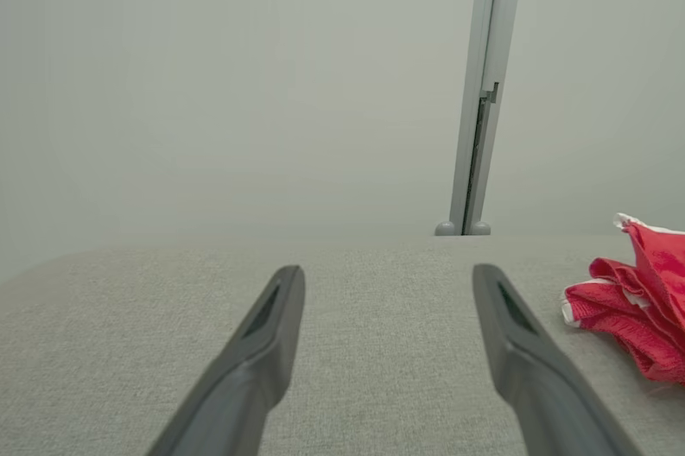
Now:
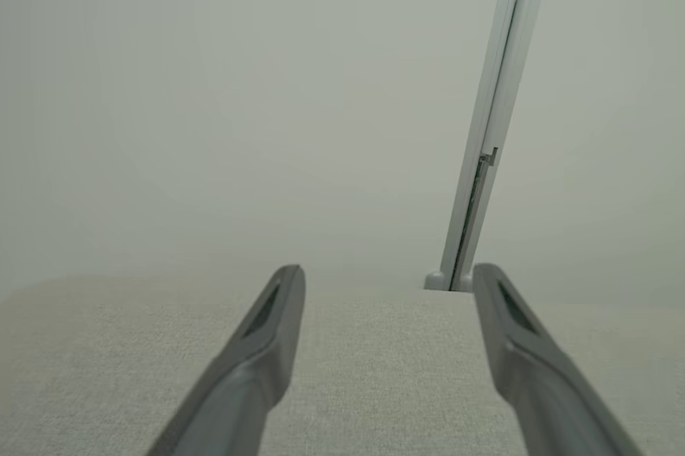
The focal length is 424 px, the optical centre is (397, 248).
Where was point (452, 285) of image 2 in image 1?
[464, 230]
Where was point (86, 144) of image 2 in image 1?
[71, 124]
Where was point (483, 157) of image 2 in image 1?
[483, 98]
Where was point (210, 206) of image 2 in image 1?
[206, 176]
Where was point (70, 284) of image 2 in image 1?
[64, 262]
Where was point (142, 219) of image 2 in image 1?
[139, 196]
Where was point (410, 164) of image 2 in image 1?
[407, 109]
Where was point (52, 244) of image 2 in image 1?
[55, 231]
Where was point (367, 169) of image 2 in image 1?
[362, 119]
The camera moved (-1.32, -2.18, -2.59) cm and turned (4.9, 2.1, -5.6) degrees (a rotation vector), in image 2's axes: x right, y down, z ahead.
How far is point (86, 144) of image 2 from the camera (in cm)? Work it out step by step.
In image 1: (71, 124)
Lens distortion: too large to triangulate
Depth by eye ~ 69.9 cm
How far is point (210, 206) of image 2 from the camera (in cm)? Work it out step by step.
In image 1: (206, 176)
Lens distortion: small
With the camera's turn undone = (206, 176) rotated by (-4.9, -2.1, 5.6) degrees = (196, 193)
Parallax in x = 196 - 210 = -14 px
Pixels from centre = 196 - 397 = -201 px
Depth = (focal length * move right - pixels from centre * move ahead) / parallax = (424 * (-1.32) - (-201) * (-2.59)) / (-14) = (-559.68 - 520.59) / (-14) = -1080.27 / (-14) = 77.2 cm
